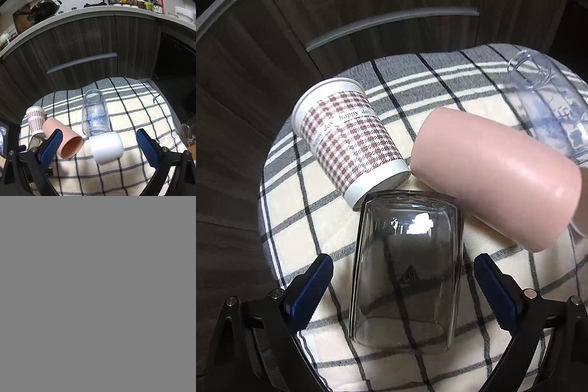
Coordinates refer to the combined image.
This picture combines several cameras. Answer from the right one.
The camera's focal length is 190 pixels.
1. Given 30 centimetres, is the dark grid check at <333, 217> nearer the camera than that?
Yes.
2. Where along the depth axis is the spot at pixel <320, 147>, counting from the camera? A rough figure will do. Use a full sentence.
From the lens, the spot at pixel <320, 147> is about 0.12 metres away.
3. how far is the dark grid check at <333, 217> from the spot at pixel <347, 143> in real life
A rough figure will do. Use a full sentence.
The distance of the spot at pixel <347, 143> from the dark grid check at <333, 217> is about 0.08 metres.
